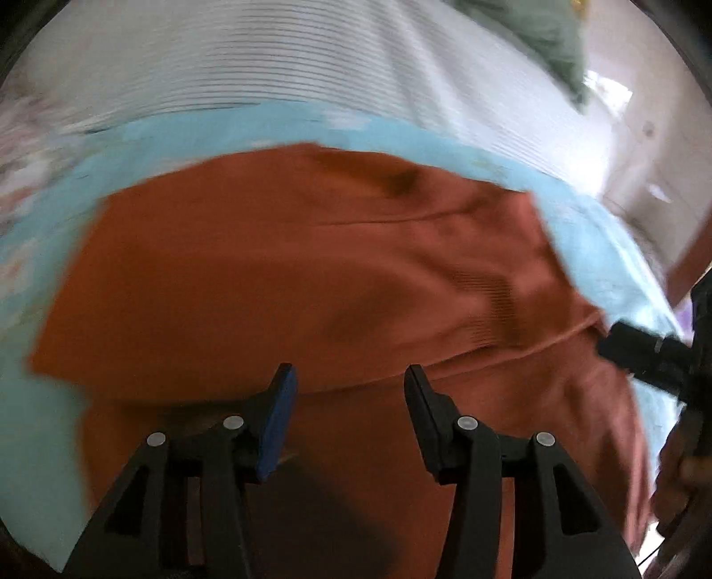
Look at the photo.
how far away is point column 483, row 124 from the camera in this shot
A rough figure will do.
=> about 40 centimetres
Of point column 395, row 367 and point column 300, row 495, which is a longer way from the camera?
=> point column 395, row 367
What margin of depth does point column 270, row 138 have over point column 272, row 421? A rough figure will do.
=> about 21 centimetres
